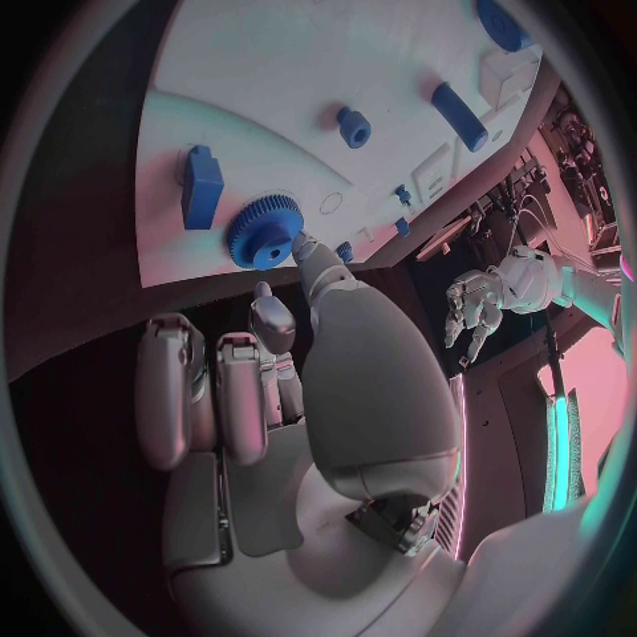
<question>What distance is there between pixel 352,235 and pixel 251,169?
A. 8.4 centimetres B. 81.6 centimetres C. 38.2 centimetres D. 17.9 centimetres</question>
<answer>D. 17.9 centimetres</answer>
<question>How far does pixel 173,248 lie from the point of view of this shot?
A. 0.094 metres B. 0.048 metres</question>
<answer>A. 0.094 metres</answer>
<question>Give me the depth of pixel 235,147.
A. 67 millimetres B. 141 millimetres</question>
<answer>A. 67 millimetres</answer>
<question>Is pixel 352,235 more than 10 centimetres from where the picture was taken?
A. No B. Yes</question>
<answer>B. Yes</answer>
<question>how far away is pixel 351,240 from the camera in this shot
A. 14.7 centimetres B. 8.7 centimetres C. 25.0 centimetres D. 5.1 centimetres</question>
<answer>C. 25.0 centimetres</answer>
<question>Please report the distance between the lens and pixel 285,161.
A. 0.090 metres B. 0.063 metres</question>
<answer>A. 0.090 metres</answer>
